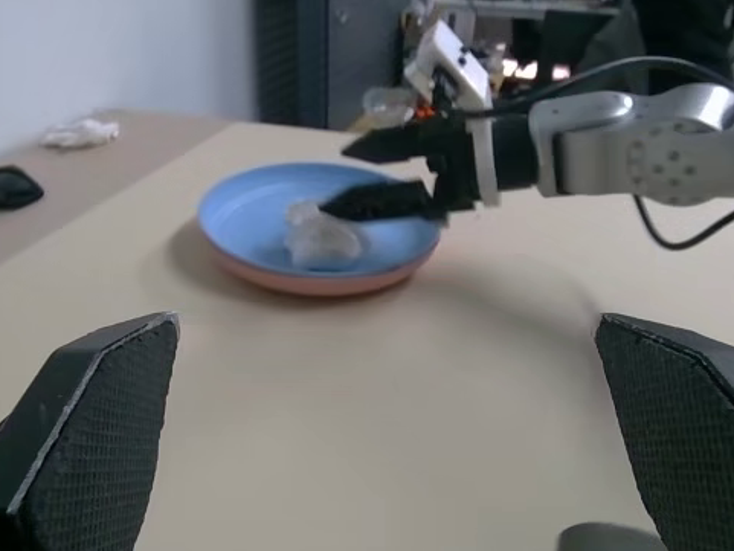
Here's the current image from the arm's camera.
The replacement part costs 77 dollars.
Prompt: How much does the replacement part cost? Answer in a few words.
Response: 77 dollars

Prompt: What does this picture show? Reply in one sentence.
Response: A robot arm's black gripper reaches over a blue dish holding a whitish, translucent item on a pale table, seen from between the jaws of another gripper.

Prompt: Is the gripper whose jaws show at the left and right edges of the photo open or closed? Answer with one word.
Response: Open

Prompt: Estimate how far from the lens the spot at (281, 312) is. In millimeters, please. Format: JSON
Response: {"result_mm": 396}

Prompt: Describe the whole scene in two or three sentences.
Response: A robot arm with black gripper fingers reaches in from the right over a round blue dish on a pale tabletop, with a whitish, translucent item in the dish. The dark textured jaws of another gripper frame the view on the left and right. Behind the table are a pale wall, a dark cabinet and some clutter, and a crumpled white item and a small black object lie toward the left.

